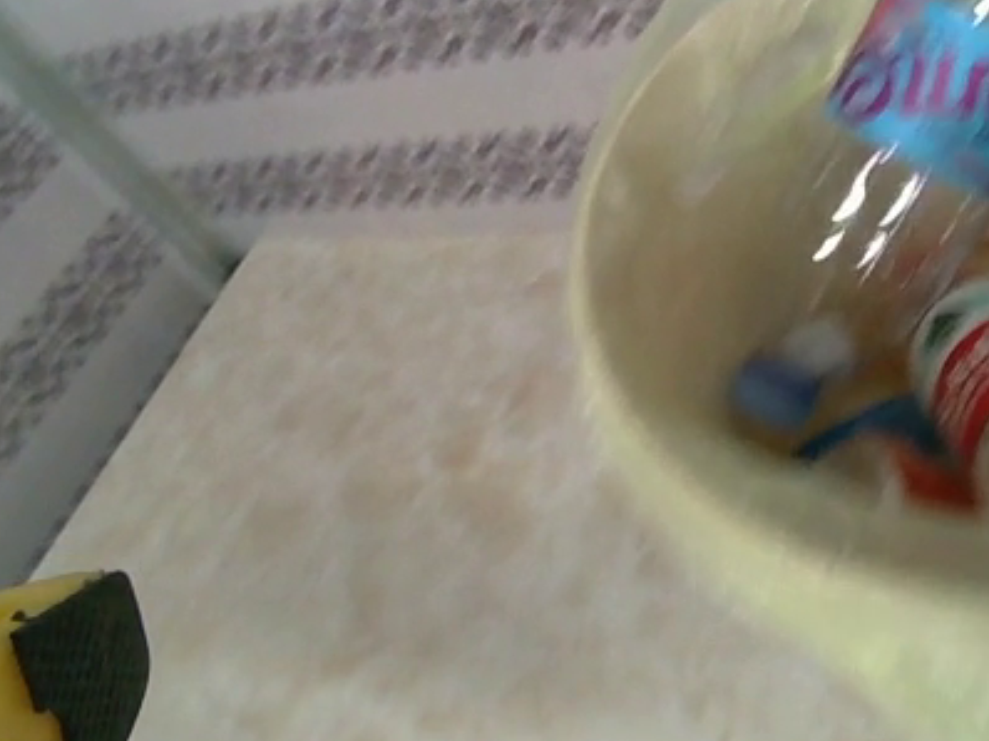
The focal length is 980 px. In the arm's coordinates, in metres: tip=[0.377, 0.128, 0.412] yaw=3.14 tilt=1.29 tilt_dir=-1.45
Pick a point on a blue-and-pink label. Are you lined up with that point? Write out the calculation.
Blue-and-pink label: pixel (955, 93)
Spot straight below the gripper: below the picture
Offset right in the picture ≈ 0.066 m
Offset up in the picture ≈ 0.209 m
Picture right, in the arm's axes = (cos(yaw), sin(yaw)) = (cos(3.14), sin(3.14)) = (-1.000, 0.002)
Picture up, in the arm's axes = (-sin(yaw), cos(yaw)) = (-0.002, -1.000)
Move = offset right × picture right + offset up × picture up = 0.066 × (-1.000, 0.002) + 0.209 × (-0.002, -1.000) = (-0.066, -0.209) m
New position = tip + move = (0.377, 0.128) + (-0.066, -0.209) = (0.311, -0.081) m
Length of the move = √((-0.066)² + (-0.209)²) = 0.219 m
Lined up (within 0.02 m)? 0.219 ≥ 0.02, so no
